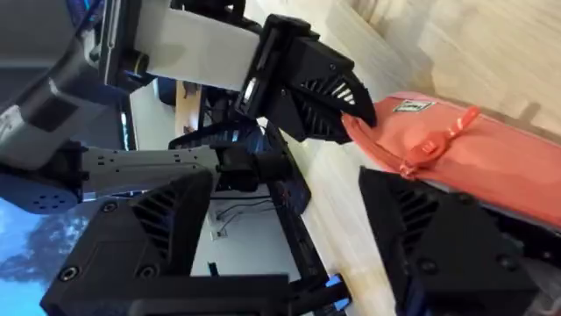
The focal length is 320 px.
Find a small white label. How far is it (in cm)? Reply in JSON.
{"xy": [409, 105], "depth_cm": 29.5}
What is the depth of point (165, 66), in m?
0.271
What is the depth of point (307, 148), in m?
0.562
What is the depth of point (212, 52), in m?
0.284
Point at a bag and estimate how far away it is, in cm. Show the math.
Pixel: (435, 141)
Edge pixels: (447, 185), (473, 107)
Apparent size = √((473 - 447)² + (185 - 107)²) = 82 px
Physical size ≈ 5.6 cm
Distance = focal length · physical size / apparent size = 320 · 5.6 / 82 = 21.9 cm
